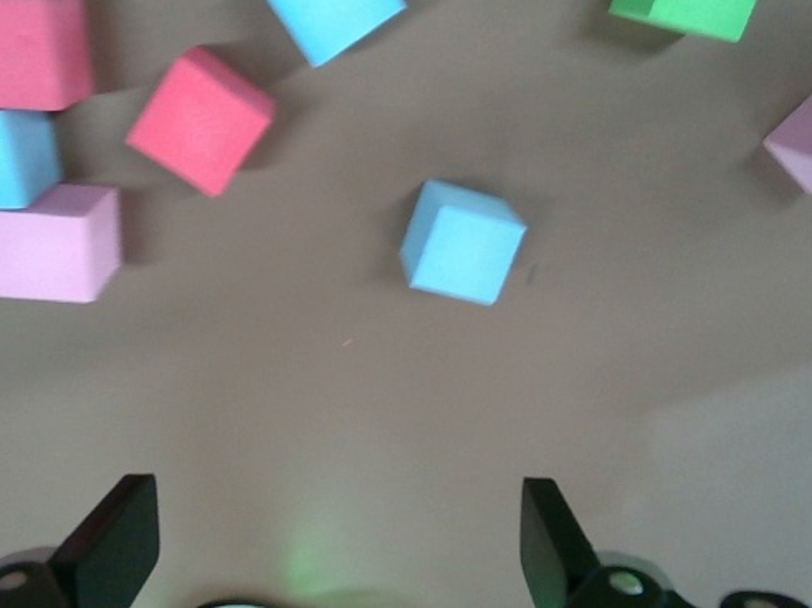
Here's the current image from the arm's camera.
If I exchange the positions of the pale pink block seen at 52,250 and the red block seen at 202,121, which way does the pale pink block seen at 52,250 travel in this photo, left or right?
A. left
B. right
B.
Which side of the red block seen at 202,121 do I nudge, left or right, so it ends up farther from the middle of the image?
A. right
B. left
A.
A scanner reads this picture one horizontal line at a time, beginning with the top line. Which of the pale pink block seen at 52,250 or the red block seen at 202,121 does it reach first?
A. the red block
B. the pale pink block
A.
